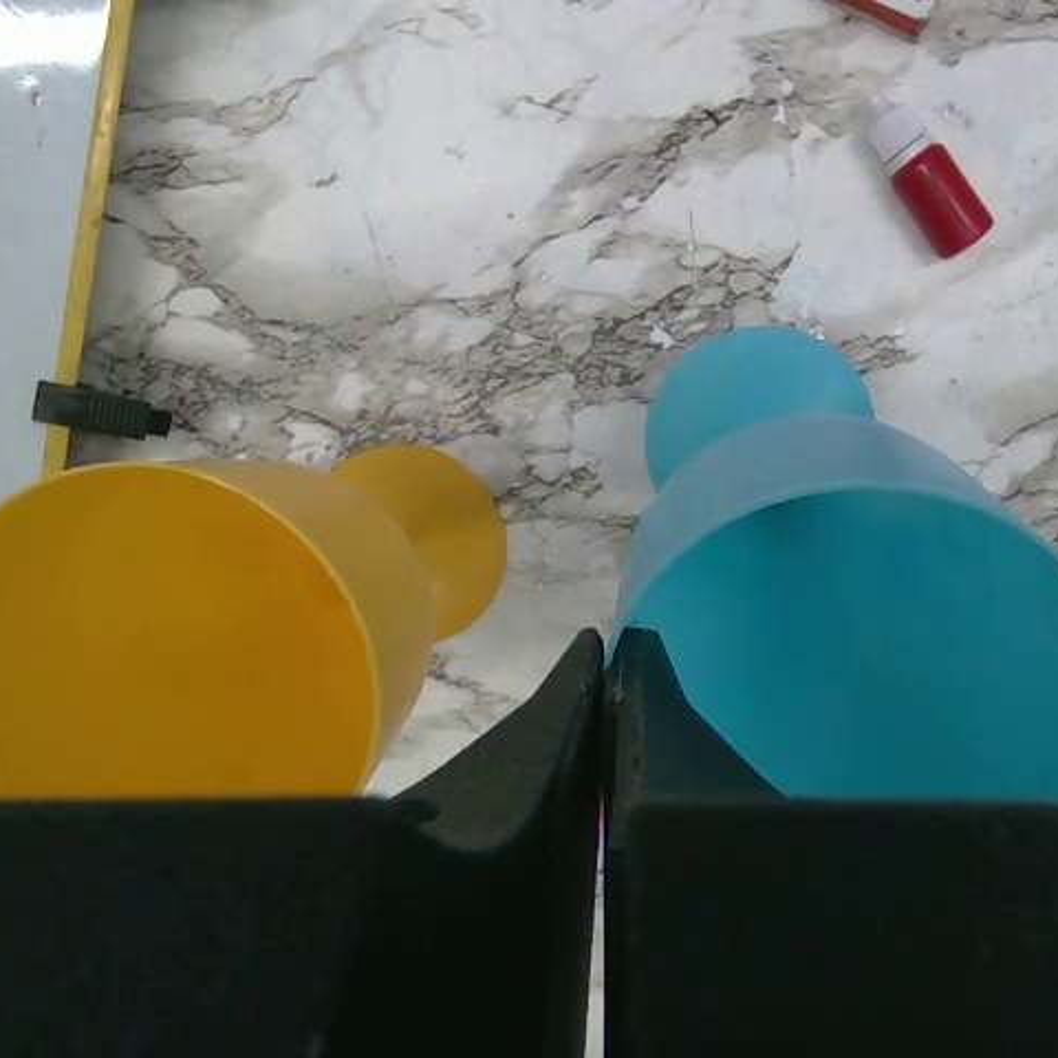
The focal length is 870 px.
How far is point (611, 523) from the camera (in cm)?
31.6
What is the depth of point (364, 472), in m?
0.31
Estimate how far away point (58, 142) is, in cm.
26.0
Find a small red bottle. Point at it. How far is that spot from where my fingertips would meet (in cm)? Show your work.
Where the fingertips would meet: at (614, 648), depth ~ 14.9 cm
Small red bottle: at (935, 188), depth ~ 28.5 cm
Forward = object depth - fingertip depth = 28.5 - 14.9 = 13.6 cm
Right of the fingertips ~ 10.0 cm
Down from the fingertips ~ -13.5 cm
Straight-line distance = sqrt(forward**2 + right**2 + down**2) = sqrt(13.6**2 + 10.0**2 + (-13.5)**2) = 21.6 cm
